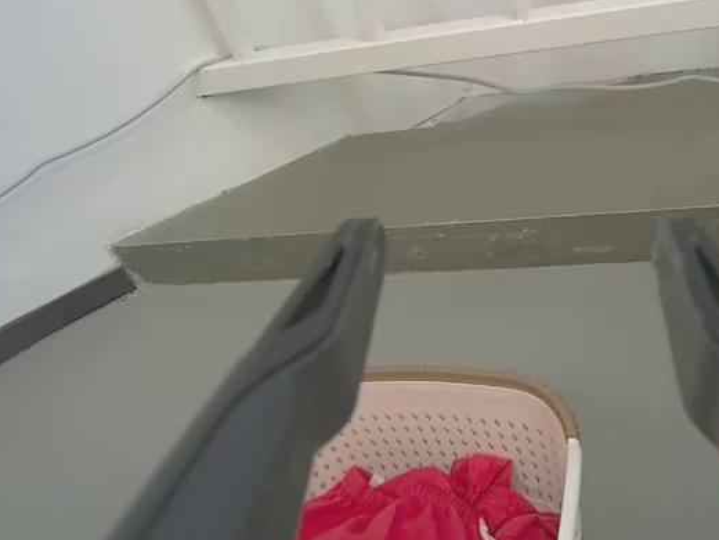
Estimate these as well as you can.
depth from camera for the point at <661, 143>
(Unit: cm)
76.1 centimetres.

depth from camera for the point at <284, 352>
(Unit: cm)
8.6 centimetres.

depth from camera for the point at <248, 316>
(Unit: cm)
90.9 centimetres.

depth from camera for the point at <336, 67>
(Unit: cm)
85.0 centimetres.

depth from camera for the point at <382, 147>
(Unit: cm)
99.8 centimetres.

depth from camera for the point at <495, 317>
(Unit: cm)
74.8 centimetres.

